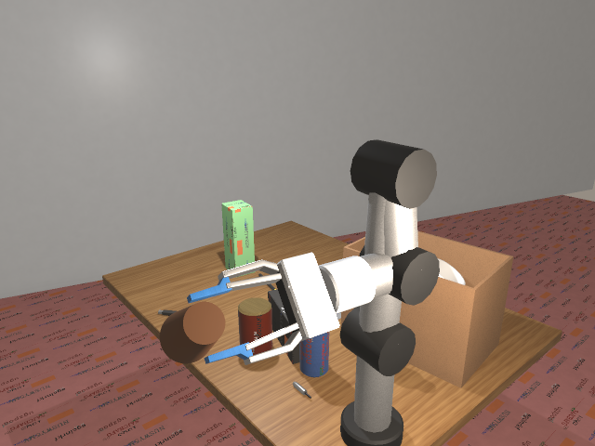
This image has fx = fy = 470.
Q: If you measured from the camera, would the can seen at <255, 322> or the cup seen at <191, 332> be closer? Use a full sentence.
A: The can seen at <255, 322> and the cup seen at <191, 332> differ in depth, and the closer of them is the cup.
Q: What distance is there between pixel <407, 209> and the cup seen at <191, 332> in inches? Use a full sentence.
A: Measured in 3D, the distance from pixel <407, 209> to the cup seen at <191, 332> is 13.2 inches.
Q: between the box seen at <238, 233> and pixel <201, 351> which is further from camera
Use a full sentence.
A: When the box seen at <238, 233> and pixel <201, 351> are compared by camera distance, the farther is the box seen at <238, 233>.
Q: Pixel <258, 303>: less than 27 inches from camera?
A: No
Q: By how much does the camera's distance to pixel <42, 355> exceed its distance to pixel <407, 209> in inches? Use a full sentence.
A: Seen from the camera, pixel <42, 355> lies further off than pixel <407, 209> by about 67.7 inches.
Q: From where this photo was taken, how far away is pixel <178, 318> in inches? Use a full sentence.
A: By my estimate, pixel <178, 318> is 20.5 inches from the camera.
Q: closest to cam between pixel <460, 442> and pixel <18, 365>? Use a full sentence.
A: From the camera's viewpoint, the closer of pixel <460, 442> and pixel <18, 365> is pixel <460, 442>.
